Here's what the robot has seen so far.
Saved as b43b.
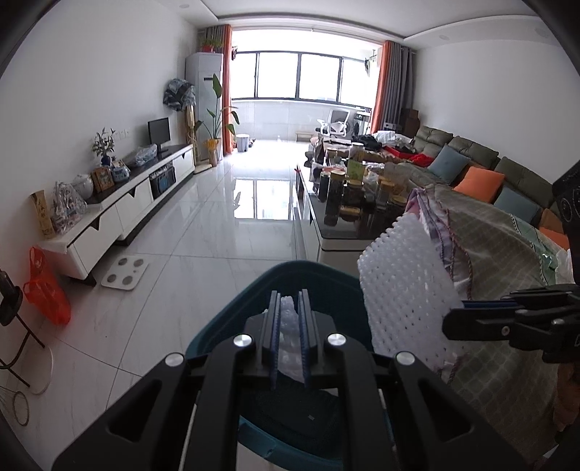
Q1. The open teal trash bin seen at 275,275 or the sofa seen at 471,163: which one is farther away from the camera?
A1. The sofa.

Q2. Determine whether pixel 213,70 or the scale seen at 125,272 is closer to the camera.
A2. The scale seen at 125,272.

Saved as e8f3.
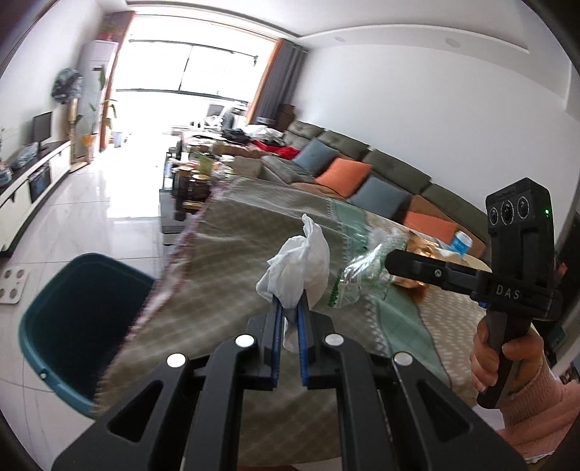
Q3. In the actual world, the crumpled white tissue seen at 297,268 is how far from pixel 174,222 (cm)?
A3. 90.9 cm.

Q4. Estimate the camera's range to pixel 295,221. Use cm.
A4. 33.9 cm.

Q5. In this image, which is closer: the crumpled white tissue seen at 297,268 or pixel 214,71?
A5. The crumpled white tissue seen at 297,268.

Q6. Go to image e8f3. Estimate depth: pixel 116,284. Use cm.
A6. 24.2 cm.

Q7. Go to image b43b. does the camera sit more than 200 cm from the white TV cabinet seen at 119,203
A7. No.

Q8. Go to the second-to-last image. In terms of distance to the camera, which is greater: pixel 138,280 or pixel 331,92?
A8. Pixel 331,92.

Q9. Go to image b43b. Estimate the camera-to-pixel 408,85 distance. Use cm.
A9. 267.1 cm.

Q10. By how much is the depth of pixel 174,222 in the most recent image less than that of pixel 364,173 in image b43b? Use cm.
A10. 32.0 cm.

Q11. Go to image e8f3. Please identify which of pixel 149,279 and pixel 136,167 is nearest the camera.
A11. Pixel 149,279.

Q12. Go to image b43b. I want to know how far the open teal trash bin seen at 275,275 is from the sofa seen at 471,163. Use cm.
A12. 230.2 cm.

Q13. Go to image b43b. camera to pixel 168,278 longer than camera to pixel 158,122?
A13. No.

